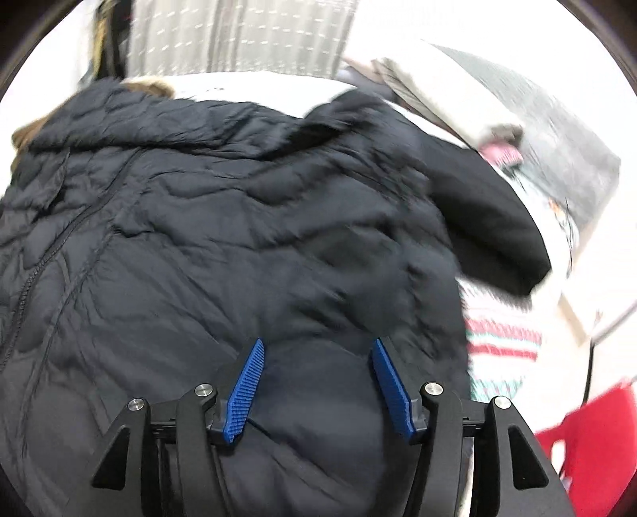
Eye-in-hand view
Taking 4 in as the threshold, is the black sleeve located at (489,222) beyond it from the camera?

yes

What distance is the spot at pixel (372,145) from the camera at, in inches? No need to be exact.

7 in.

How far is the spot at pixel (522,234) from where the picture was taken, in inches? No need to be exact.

Depth: 9 in.

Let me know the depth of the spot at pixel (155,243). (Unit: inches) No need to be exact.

Somewhere near 6 in.

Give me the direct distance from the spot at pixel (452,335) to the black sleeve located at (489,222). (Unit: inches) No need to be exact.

Approximately 7 in.

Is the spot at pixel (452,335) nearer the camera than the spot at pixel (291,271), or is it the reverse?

the spot at pixel (452,335)

